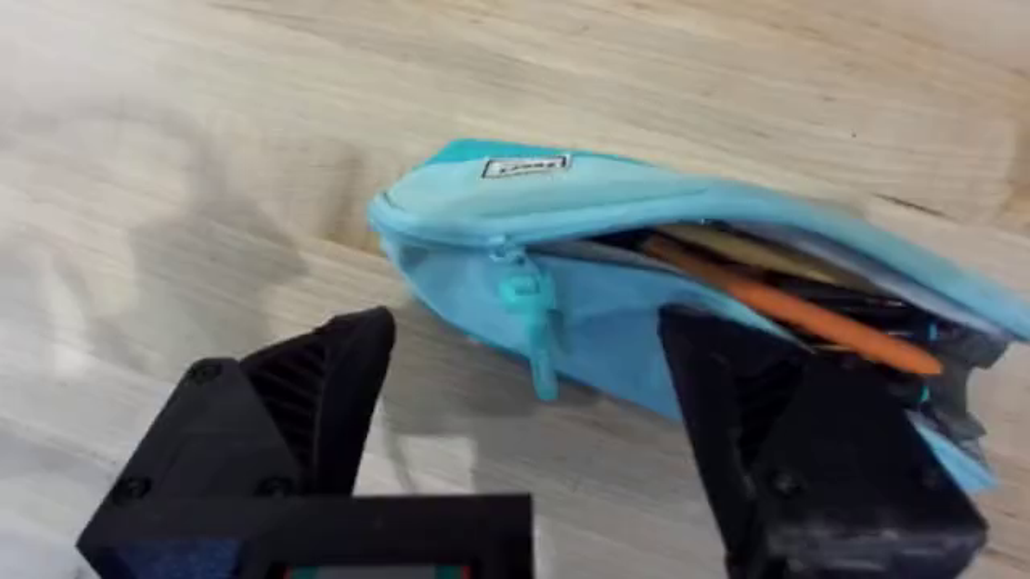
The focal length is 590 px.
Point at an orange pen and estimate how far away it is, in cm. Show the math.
Pixel: (881, 348)
Edge pixels: (642, 244), (939, 373)
Size in the image = sqrt((939 - 642)^2 + (373 - 244)^2) = 324 px
True size ≈ 12.1 cm
Distance from the camera = focal length * true size / size in the image = 590 * 12.1 / 324 = 22.0 cm
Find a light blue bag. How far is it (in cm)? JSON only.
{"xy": [473, 217], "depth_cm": 18.4}
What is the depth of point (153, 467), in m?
0.142
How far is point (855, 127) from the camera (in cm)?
25.4
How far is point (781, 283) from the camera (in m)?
0.221
